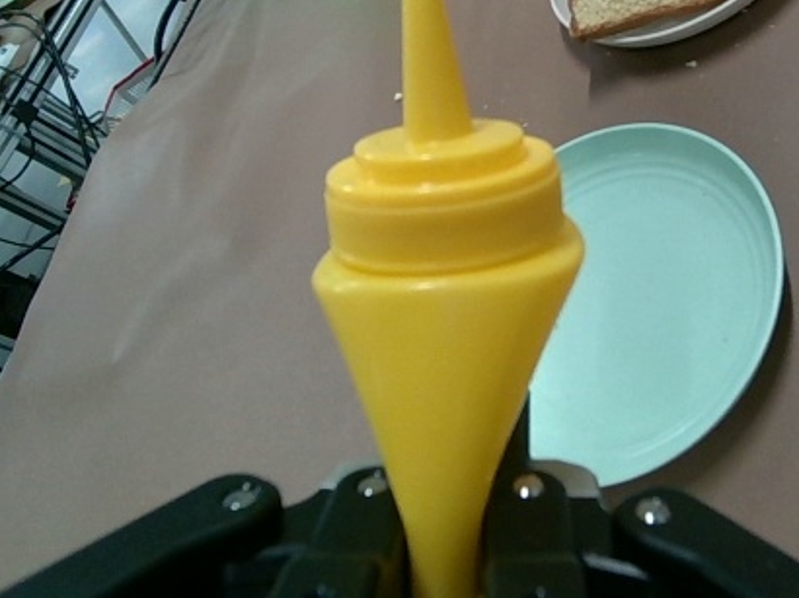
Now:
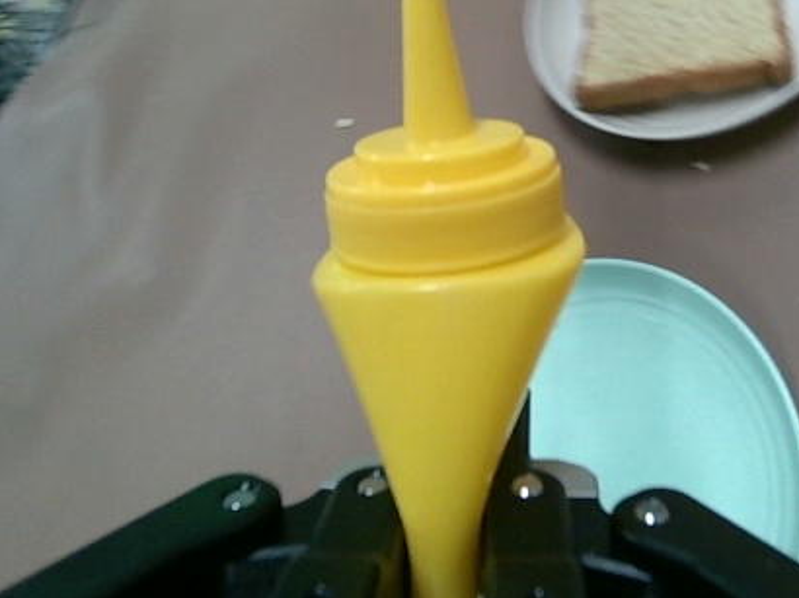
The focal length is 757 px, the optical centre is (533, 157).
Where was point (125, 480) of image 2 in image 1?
[201, 400]
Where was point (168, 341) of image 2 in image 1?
[241, 288]
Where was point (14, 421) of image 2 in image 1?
[103, 379]
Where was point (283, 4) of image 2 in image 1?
[344, 25]
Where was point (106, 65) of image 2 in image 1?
[191, 98]
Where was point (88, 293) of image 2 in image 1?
[171, 267]
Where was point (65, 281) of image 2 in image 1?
[151, 263]
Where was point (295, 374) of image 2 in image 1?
hidden
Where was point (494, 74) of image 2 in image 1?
[519, 38]
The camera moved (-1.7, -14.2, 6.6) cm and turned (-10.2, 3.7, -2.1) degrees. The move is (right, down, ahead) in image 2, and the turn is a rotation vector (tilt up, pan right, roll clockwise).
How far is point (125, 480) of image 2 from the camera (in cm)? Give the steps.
Match in image 1: (201, 400)
Lens distortion: small
Corrected for the turn = (201, 400) rotated by (10.2, -3.7, 2.1) degrees = (149, 250)
Parallax in y = 250 - 480 = -230 px
Pixels from centre = 250 - 157 = 93 px
Depth = (focal length · move down - pixels from centre · move ahead) / parallax = (757 · (-14.2) - 93 · 6.6) / (-230) = (-10749.4 - 613.8) / (-230) = -11363.2 / (-230) = 49.4 cm
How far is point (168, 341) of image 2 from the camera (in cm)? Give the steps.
Match in image 1: (241, 288)
Lens distortion: small
Corrected for the turn = (241, 288) rotated by (10.2, -3.7, 2.1) degrees = (185, 142)
Parallax in y = 142 - 341 = -199 px
Pixels from centre = 142 - 157 = -15 px
Depth = (focal length · move down - pixels from centre · move ahead) / parallax = (757 · (-14.2) - (-15) · 6.6) / (-199) = (-10749.4 - (-99)) / (-199) = -10650.4 / (-199) = 53.5 cm
